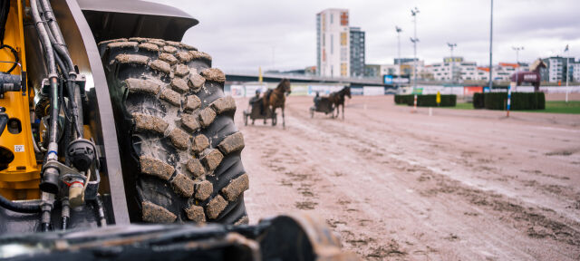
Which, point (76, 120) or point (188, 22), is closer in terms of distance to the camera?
point (76, 120)

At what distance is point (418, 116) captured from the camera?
957 inches

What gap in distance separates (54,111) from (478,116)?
23.2m

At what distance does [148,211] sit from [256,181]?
4951 millimetres

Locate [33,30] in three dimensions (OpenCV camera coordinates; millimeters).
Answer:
(-1444, -565, 2682)

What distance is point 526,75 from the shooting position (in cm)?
5325

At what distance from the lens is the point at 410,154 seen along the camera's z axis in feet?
32.2

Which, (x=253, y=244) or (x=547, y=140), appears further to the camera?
(x=547, y=140)

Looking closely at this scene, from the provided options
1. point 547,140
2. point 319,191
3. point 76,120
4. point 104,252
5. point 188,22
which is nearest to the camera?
point 104,252

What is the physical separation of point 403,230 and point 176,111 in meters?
2.90

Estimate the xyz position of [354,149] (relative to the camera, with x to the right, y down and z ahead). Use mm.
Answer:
(1459, 439, 10703)

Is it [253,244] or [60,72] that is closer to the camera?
[253,244]

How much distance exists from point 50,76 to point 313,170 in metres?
6.19

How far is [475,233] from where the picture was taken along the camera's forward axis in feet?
14.5

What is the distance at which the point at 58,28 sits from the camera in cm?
234

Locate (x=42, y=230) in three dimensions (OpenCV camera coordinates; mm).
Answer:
(-919, 371, 1764)

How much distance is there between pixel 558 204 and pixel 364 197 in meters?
2.21

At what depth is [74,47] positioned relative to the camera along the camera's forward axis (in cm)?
240

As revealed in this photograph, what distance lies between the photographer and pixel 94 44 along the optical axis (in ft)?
7.36

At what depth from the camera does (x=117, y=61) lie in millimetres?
2311

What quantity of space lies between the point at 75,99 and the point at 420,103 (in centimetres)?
3842

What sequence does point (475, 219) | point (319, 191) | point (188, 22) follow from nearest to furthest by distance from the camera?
point (188, 22) → point (475, 219) → point (319, 191)

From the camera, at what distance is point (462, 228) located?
14.9ft
